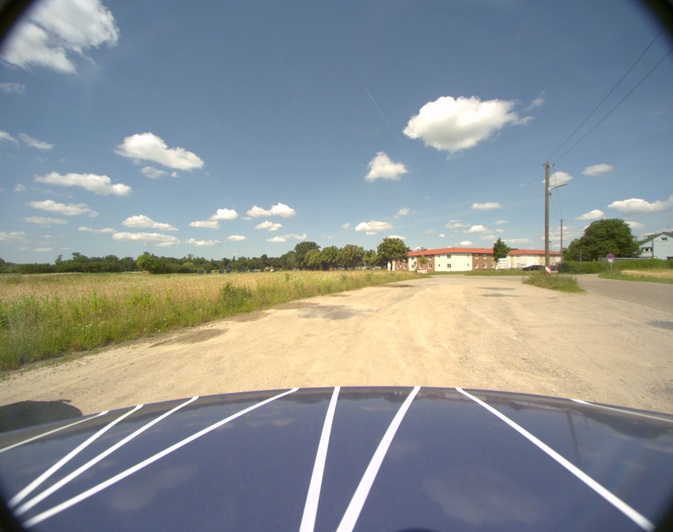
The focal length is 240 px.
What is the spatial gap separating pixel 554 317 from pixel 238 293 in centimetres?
1115

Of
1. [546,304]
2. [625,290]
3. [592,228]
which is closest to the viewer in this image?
[546,304]

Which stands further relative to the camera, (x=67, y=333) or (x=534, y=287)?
(x=534, y=287)

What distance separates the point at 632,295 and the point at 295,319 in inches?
589

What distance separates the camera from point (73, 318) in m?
6.00

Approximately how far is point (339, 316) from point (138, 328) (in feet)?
18.9

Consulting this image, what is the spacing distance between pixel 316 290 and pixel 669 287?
63.7 feet

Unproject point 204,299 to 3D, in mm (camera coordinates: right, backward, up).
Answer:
(-4758, -8428, -1092)

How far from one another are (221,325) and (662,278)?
30.3 metres

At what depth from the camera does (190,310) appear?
304 inches

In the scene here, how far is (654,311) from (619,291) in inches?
245

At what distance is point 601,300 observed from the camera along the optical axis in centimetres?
1004

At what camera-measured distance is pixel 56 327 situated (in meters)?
5.17

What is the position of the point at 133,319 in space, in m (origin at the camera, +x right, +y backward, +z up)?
(-5.49, -6.33, -1.35)

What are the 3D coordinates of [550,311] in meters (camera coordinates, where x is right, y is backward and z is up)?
(7.42, -8.26, -1.49)

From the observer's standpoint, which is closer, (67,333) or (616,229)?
(67,333)

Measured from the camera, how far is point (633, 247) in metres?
69.7

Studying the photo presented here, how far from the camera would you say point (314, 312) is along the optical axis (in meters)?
9.40

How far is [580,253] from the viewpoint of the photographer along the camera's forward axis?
7508cm

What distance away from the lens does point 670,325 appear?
595 cm

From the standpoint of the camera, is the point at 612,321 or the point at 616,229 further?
the point at 616,229

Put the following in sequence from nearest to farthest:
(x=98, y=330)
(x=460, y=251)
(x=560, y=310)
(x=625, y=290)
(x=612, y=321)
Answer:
(x=98, y=330)
(x=612, y=321)
(x=560, y=310)
(x=625, y=290)
(x=460, y=251)

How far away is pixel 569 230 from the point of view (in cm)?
3924
